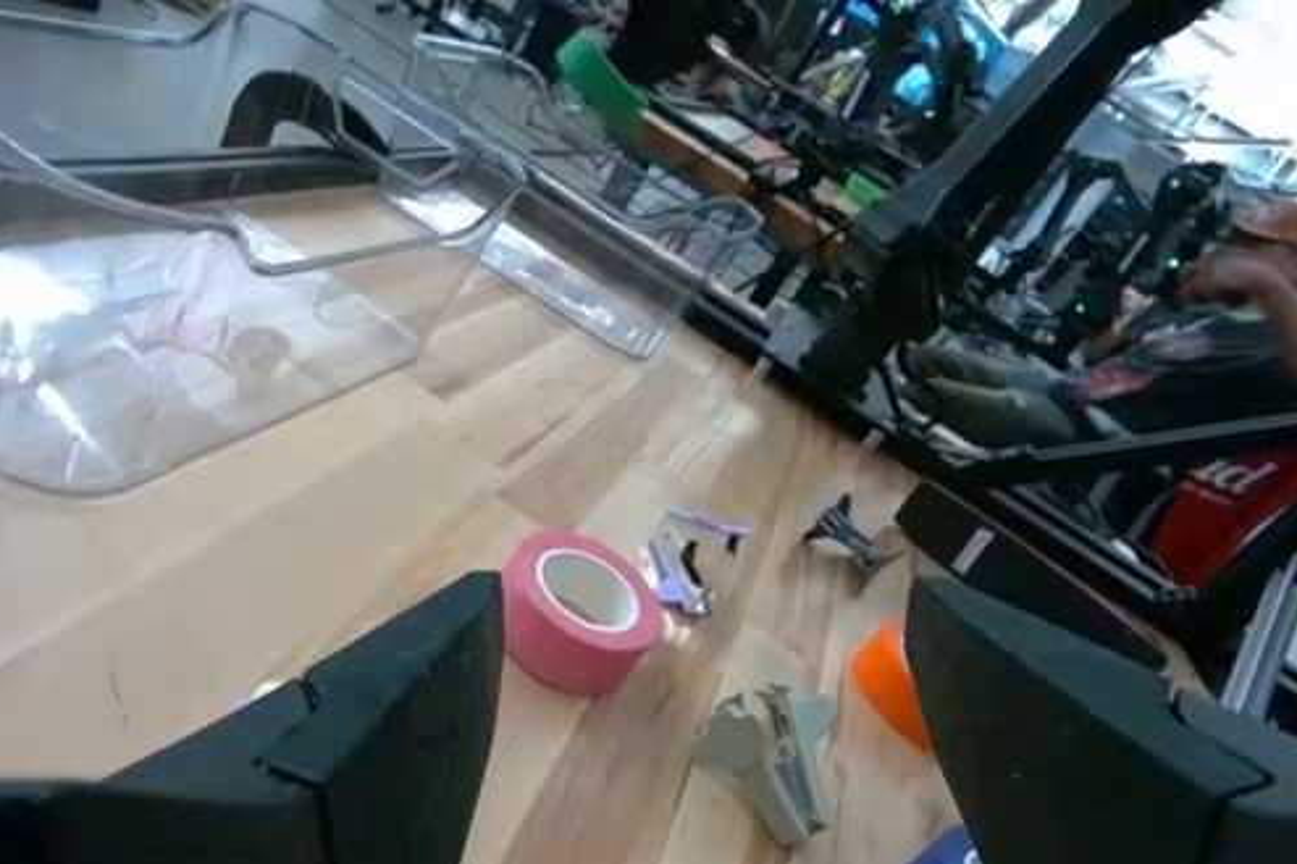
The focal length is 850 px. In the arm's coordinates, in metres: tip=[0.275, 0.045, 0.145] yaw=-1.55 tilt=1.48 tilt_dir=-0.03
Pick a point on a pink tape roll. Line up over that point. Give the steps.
Pink tape roll: at (584, 615)
Spot straight below the gripper: below the image
Offset right in the image ~ 0.034 m
Offset up in the image ~ 0.180 m
Image right, in the arm's axes = (cos(yaw), sin(yaw)) = (cos(-1.55), sin(-1.55)) = (0.021, -1.000)
Image up, in the arm's axes = (-sin(yaw), cos(yaw)) = (1.000, 0.021)
Move = offset right * image right + offset up * image up = 0.034 * (0.021, -1.000) + 0.180 * (1.000, 0.021) = (0.181, -0.030) m
Target = tip + move = (0.275, 0.045) + (0.181, -0.030) = (0.456, 0.015) m
Distance to move = sqrt(0.181**2 + (-0.030)**2) = 0.183 m
Already lined up (within 0.02 m)? 0.183 >= 0.02, so no
